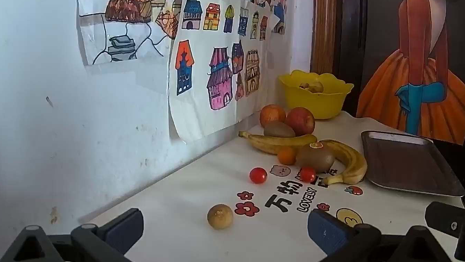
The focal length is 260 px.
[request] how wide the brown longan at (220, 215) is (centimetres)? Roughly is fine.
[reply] About 3 centimetres, judging by the image.
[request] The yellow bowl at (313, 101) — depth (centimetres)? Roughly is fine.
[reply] Depth: 65 centimetres.
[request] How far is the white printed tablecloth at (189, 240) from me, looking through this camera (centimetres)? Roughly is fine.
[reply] 27 centimetres from the camera.
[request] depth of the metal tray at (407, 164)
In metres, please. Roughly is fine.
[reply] It's roughly 0.45 metres from the lens.
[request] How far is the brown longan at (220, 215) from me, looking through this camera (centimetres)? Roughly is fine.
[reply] Approximately 28 centimetres.
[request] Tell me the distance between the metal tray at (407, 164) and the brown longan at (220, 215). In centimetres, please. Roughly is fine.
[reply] Just about 43 centimetres.
